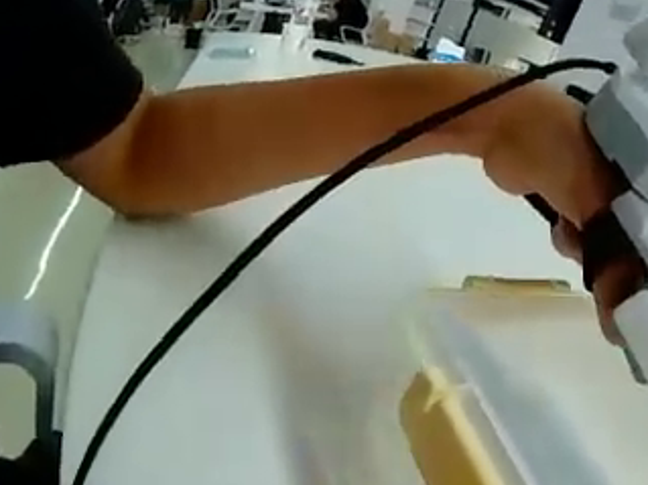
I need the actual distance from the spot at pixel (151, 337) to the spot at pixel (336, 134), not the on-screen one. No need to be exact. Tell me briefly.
roughly 15 centimetres
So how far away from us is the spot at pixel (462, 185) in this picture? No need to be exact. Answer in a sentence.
It's roughly 50 centimetres from the lens.
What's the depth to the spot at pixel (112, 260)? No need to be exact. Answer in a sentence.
The depth is 28 centimetres.
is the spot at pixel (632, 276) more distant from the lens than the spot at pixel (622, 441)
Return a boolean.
False
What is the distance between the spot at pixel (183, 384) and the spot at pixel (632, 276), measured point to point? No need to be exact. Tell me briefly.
Approximately 21 centimetres.
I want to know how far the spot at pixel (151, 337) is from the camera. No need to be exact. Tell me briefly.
Maybe 23 centimetres.
